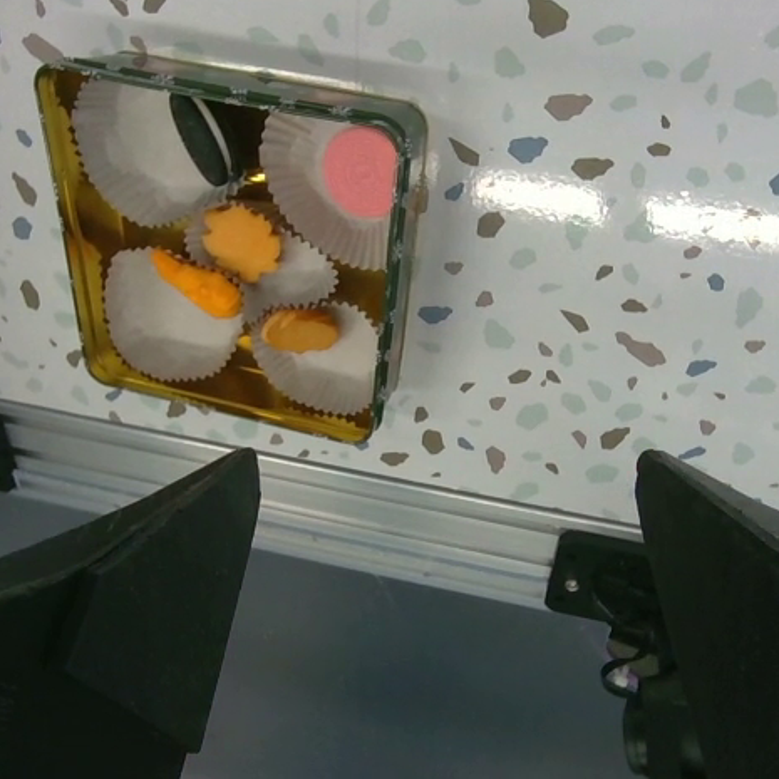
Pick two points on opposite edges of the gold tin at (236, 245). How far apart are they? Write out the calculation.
Physical size ≈ 17.6 cm
Endpoints: (61, 218), (407, 272)
Apparent size = √((407 - 61)² + (272 - 218)²) = 350 px
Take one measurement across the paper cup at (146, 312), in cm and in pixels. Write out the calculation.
Physical size ≈ 7.8 cm
Endpoints: (105, 281), (221, 367)
Apparent size = √((221 - 105)² + (367 - 281)²) = 144 px
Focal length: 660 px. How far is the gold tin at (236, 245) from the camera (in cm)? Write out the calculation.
Depth = focal length · physical size / apparent size = 660 · 17.6 / 350 = 33.2 cm
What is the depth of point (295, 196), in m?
0.327
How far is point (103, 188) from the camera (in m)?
0.338
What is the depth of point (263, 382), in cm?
39.0
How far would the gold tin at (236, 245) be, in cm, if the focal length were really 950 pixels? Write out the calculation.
Depth = focal length · physical size / apparent size = 950 · 17.6 / 350 = 47.8 cm
